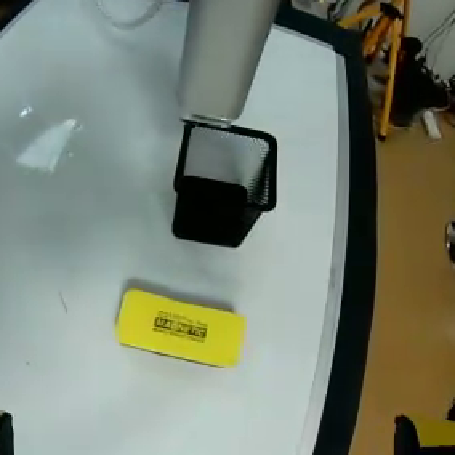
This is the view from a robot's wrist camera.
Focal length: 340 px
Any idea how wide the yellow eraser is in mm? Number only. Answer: 47
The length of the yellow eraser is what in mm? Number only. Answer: 108
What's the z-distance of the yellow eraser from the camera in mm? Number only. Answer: 285
